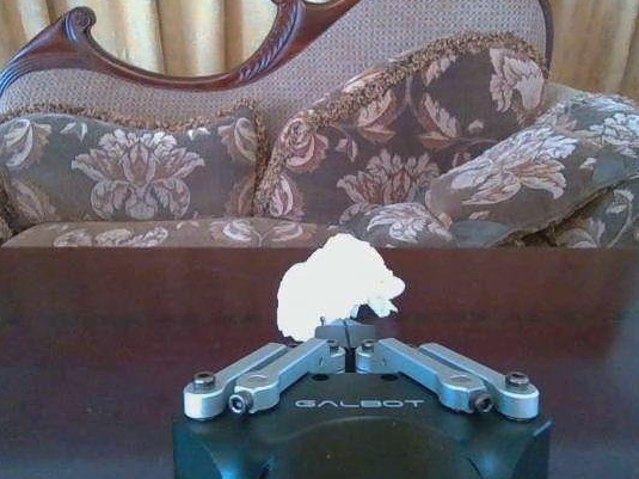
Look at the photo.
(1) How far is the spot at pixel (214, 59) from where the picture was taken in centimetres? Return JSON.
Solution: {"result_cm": 184.9}
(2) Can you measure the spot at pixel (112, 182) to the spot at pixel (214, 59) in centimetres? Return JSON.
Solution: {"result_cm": 89.2}
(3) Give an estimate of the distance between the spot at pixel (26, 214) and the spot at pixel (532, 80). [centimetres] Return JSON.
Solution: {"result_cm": 132.2}
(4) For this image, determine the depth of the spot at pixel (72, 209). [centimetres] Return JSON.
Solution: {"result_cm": 117.5}
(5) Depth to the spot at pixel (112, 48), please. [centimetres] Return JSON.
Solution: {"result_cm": 180.7}
